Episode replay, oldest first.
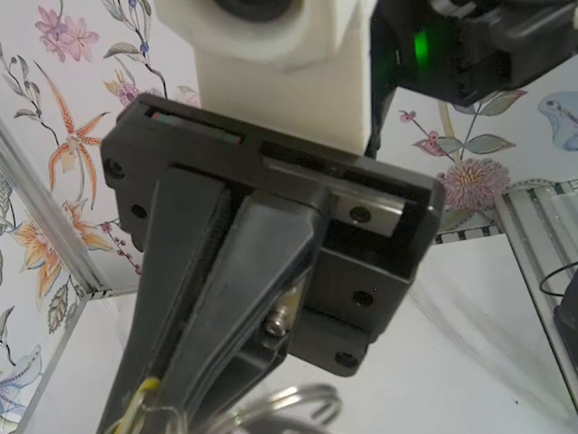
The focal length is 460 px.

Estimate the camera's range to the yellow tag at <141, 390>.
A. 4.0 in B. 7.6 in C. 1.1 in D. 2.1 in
A. 4.0 in

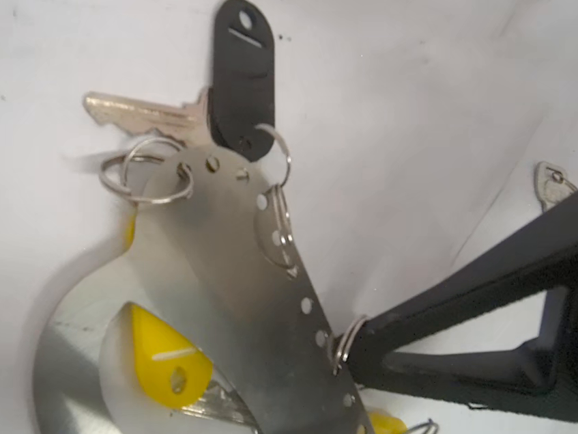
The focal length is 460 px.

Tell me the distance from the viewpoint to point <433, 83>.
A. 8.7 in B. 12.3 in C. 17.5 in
A. 8.7 in

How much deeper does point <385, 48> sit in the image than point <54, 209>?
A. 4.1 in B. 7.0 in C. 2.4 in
A. 4.1 in

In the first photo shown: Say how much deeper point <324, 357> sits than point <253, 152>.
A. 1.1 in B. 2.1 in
A. 1.1 in

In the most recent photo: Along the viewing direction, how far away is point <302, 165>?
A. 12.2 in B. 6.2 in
B. 6.2 in

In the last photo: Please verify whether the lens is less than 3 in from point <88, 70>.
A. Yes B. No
B. No

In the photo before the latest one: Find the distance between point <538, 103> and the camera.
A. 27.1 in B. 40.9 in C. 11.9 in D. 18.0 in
A. 27.1 in

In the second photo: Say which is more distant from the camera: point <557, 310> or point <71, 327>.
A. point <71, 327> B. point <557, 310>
B. point <557, 310>

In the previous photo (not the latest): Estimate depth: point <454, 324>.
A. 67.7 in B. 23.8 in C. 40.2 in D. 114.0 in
B. 23.8 in

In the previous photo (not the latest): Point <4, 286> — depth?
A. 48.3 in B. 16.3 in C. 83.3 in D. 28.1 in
D. 28.1 in

